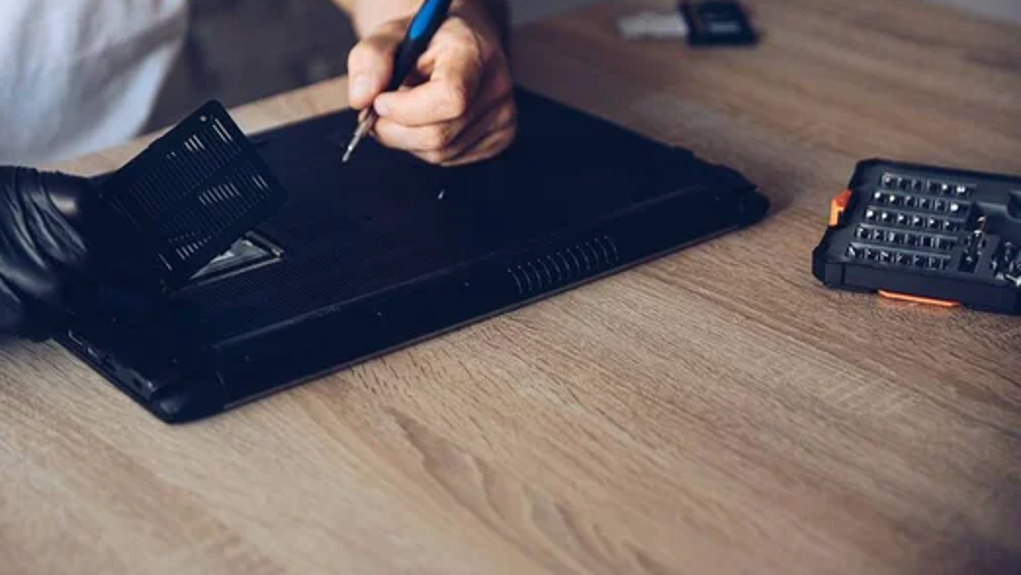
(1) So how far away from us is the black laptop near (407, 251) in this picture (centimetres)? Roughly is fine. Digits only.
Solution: 107
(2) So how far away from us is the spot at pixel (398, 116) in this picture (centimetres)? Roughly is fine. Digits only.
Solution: 116
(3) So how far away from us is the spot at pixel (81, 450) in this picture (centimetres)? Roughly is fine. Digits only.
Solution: 97
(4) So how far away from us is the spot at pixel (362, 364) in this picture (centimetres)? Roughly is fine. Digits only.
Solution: 102
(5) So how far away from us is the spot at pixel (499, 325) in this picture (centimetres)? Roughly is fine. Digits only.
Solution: 105
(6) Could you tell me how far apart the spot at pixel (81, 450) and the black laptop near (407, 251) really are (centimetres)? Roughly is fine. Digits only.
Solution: 20
